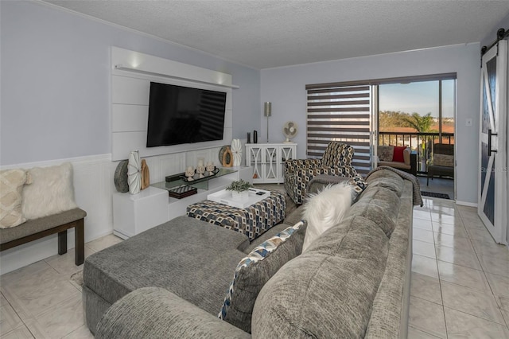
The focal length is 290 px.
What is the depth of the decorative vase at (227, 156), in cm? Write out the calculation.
Opposite edges: (227, 145), (227, 167)
True span ≈ 38.9 cm
Span in the image = 167 - 145 = 22 px
Depth = focal length × true span / span in the image = 290 × 38.9 / 22 = 512.8 cm
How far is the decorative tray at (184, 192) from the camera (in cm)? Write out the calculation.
Opposite edges: (168, 196), (196, 187)
True span ≈ 37.1 cm
Span in the image = √((196 - 168)² + (196 - 187)²) = 29 px
Depth = focal length × true span / span in the image = 290 × 37.1 / 29 = 371.0 cm
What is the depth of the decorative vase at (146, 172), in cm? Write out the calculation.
Opposite edges: (144, 158), (144, 189)
True span ≈ 38.5 cm
Span in the image = 189 - 158 = 31 px
Depth = focal length × true span / span in the image = 290 × 38.5 / 31 = 360.2 cm
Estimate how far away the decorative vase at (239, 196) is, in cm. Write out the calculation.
Opposite edges: (231, 195), (248, 195)
True span ≈ 18.5 cm
Span in the image = 248 - 231 = 17 px
Depth = focal length × true span / span in the image = 290 × 18.5 / 17 = 315.6 cm
